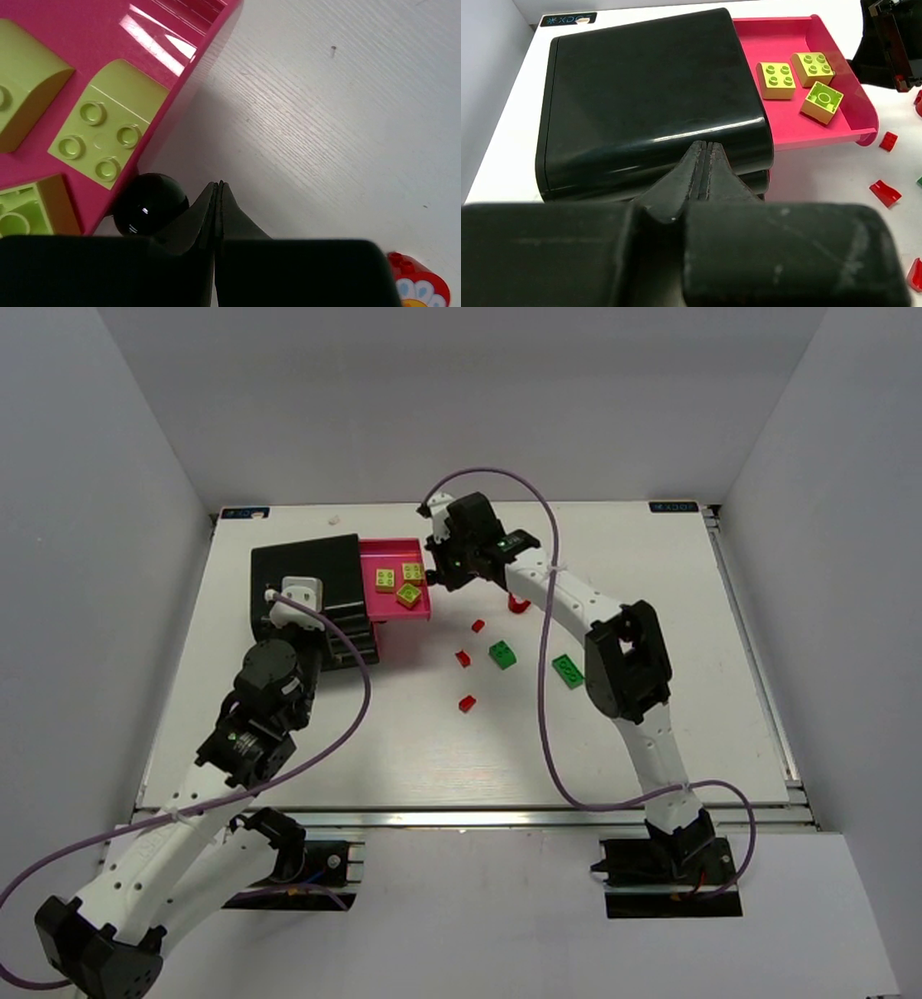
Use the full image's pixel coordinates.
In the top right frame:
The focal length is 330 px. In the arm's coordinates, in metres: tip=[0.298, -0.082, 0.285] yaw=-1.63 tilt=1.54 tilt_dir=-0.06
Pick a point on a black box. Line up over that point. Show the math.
Black box: at (643, 102)
Spot straight below the gripper: (718, 276)
Gap right in the image ≈ -0.062 m
Gap up in the image ≈ 0.102 m
Image right, in the arm's axes = (cos(yaw), sin(yaw)) = (cos(-1.63), sin(-1.63)) = (-0.059, -0.998)
Image up, in the arm's axes = (-sin(yaw), cos(yaw)) = (0.998, -0.059)
Move = gap right × image right + gap up × image up = -0.062 × (-0.059, -0.998) + 0.102 × (0.998, -0.059) = (0.105, 0.056) m
Goal = tip + move = (0.298, -0.082) + (0.105, 0.056) = (0.403, -0.026) m
Distance to move = √(0.105² + 0.056²) = 0.119 m
Lined up before the move (within 0.02 m)? 0.119 ≥ 0.02, so no
